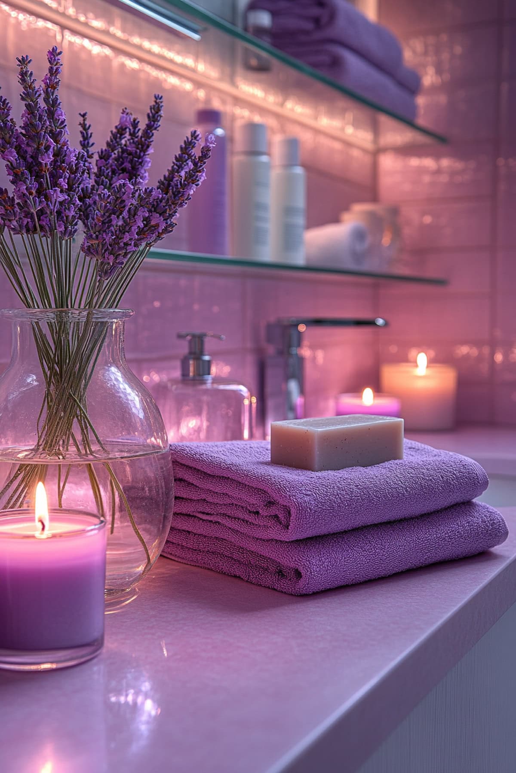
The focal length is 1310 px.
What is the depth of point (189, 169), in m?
1.067
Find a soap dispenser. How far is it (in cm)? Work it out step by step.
Position in the image: (203, 400)
Opposite edges: (177, 334), (221, 440)
Span in the image = √((221 − 177)² + (440 − 334)²) = 115 px
Real span ≈ 12.5 cm
Distance from the camera = focal length × real span ÷ span in the image = 1310 × 12.5 ÷ 115 = 142.4 cm
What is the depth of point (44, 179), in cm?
102.8
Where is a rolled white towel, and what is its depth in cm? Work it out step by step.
Position in the image: (337, 245)
Opposite edges: (305, 246), (368, 244)
Span in the image = √((368 − 305)² + (246 − 244)²) = 63 px
Real span ≈ 8.3 cm
Distance from the camera = focal length × real span ÷ span in the image = 1310 × 8.3 ÷ 63 = 172.6 cm
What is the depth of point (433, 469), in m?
1.151
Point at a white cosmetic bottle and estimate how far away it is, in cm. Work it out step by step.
Position in the image: (250, 193)
Opposite edges: (250, 123), (254, 259)
Span in the image = √((254 − 250)² + (259 − 123)²) = 136 px
Real span ≈ 15.8 cm
Distance from the camera = focal length × real span ÷ span in the image = 1310 × 15.8 ÷ 136 = 152.2 cm
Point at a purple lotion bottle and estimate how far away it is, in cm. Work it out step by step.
Position in the image: (211, 193)
Opposite edges: (208, 252), (214, 110)
Span in the image = √((214 − 208)² + (252 − 110)²) = 142 px
Real span ≈ 15.8 cm
Distance from the camera = focal length × real span ÷ span in the image = 1310 × 15.8 ÷ 142 = 145.8 cm
